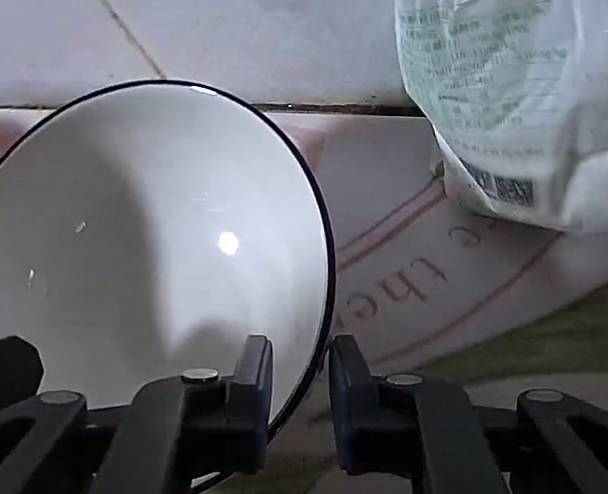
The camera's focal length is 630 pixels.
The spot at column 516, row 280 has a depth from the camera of 206 mm.
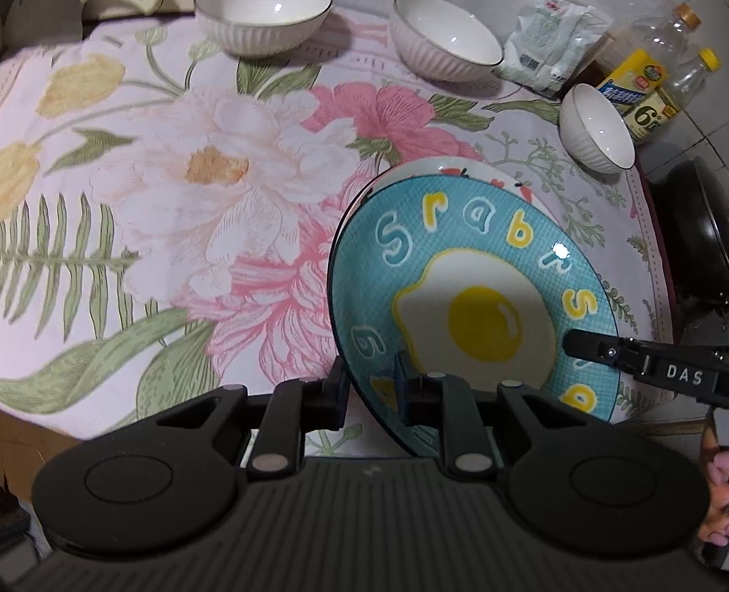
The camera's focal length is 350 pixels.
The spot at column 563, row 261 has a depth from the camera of 224 mm.
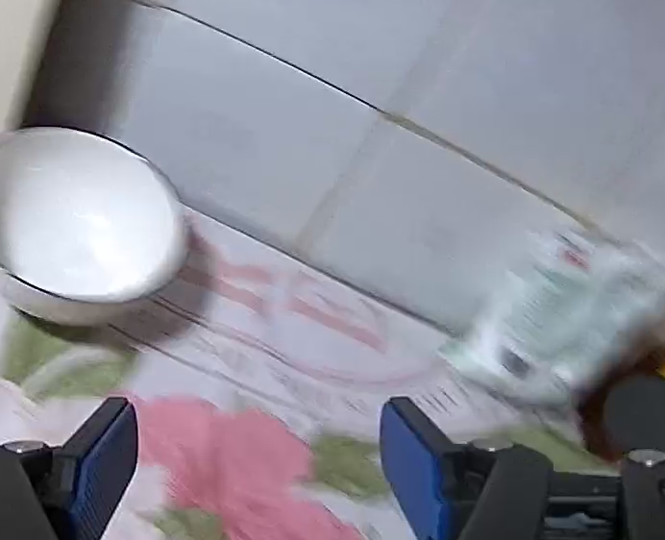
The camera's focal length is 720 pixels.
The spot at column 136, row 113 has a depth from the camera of 443 mm.
